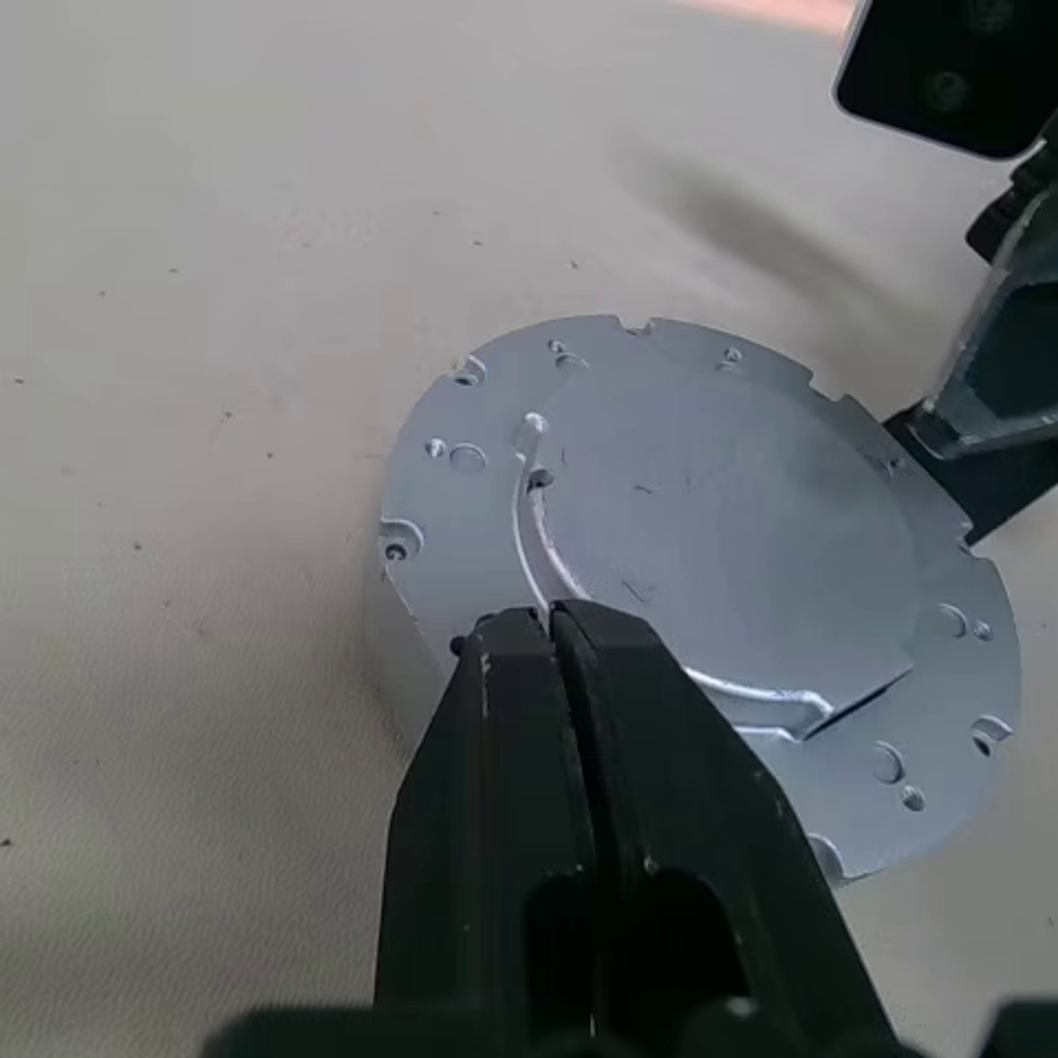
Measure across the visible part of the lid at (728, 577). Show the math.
Real span ~ 9.7 cm
Endpoints: (412, 408), (1013, 729)
Span in the image = sqrt((1013 - 412)**2 + (729 - 408)**2) = 681 px
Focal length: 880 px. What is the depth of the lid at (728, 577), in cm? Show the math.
Distance = focal length * real span / span in the image = 880 * 9.7 / 681 = 12.5 cm
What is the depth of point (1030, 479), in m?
0.154
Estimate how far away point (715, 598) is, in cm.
12.8
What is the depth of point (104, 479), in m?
0.146
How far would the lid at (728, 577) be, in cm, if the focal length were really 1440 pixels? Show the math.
Distance = focal length * real span / span in the image = 1440 * 9.7 / 681 = 20.5 cm
